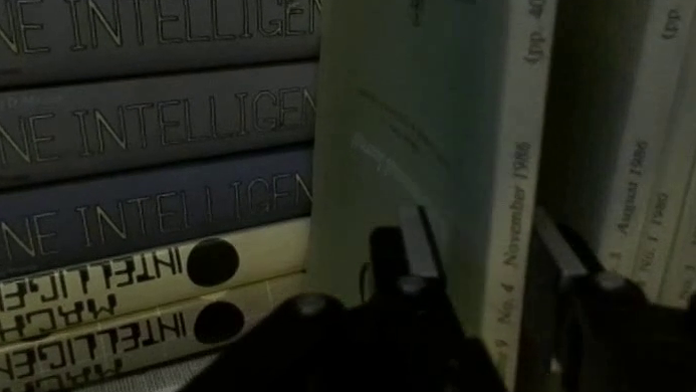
(1) 46 cm — is the point at (269,93) closer than that to the camera?
A. Yes
B. No
Solution: A. Yes
(2) Depth estimate for the point at (46,255), please.
A. 7 cm
B. 4 cm
C. 14 cm
D. 28 cm
Solution: D. 28 cm
(3) Not the pixel distance, the real one: how far is the point at (46,255) from the point at (122,95)?
A. 7 cm
B. 12 cm
C. 19 cm
Solution: A. 7 cm
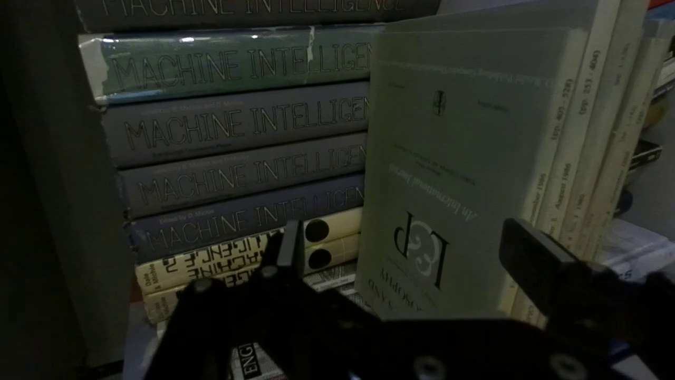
(4) 10 cm — is the point at (219,169) closer than that to the camera?
A. No
B. Yes
Solution: A. No
(5) Depth estimate for the point at (427,122), please.
A. 23 cm
B. 14 cm
Solution: A. 23 cm
(6) Not the pixel distance, the real one: how far is the point at (427,122) from the point at (219,169)?
A. 9 cm
B. 16 cm
C. 6 cm
D. 27 cm
Solution: B. 16 cm
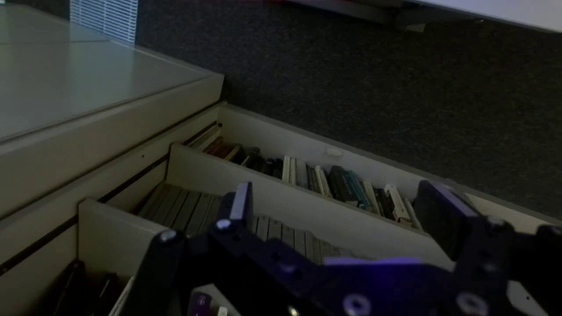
(7) 210 cm — is the point at (447,109) closer than that to the camera?
A. Yes
B. No
Solution: A. Yes
(8) Depth estimate for the point at (349,91), please.
A. 56 cm
B. 115 cm
Solution: B. 115 cm
(9) Not the pixel distance, the real one: how far is the point at (312,105) from the point at (488,155)?
A. 17 cm
B. 44 cm
C. 28 cm
D. 70 cm
Solution: D. 70 cm
